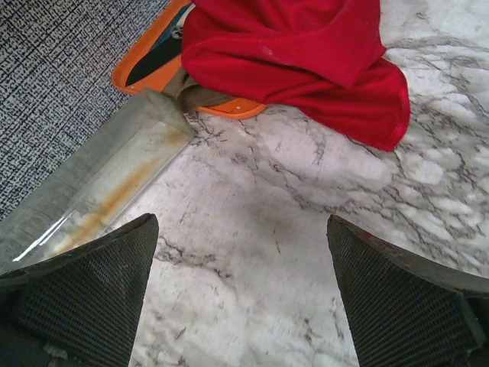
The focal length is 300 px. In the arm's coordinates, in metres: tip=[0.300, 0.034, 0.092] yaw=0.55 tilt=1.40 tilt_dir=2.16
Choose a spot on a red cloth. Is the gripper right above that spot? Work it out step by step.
Red cloth: at (308, 55)
Going straight down, the gripper lands at: (264, 266)
Offset right in the picture ~ 0.051 m
Offset up in the picture ~ 0.135 m
Picture right, in the arm's axes = (cos(yaw), sin(yaw)) = (cos(0.55), sin(0.55)) = (0.853, 0.523)
Picture up, in the arm's axes = (-sin(yaw), cos(yaw)) = (-0.523, 0.853)
Move = offset right * picture right + offset up * picture up = 0.051 * (0.853, 0.523) + 0.135 * (-0.523, 0.853) = (-0.027, 0.142) m
Target = tip + move = (0.300, 0.034) + (-0.027, 0.142) = (0.273, 0.176) m
Distance to move = sqrt((-0.027)**2 + 0.142**2) = 0.145 m
Lined up (within 0.02 m)? 0.145 >= 0.02, so no
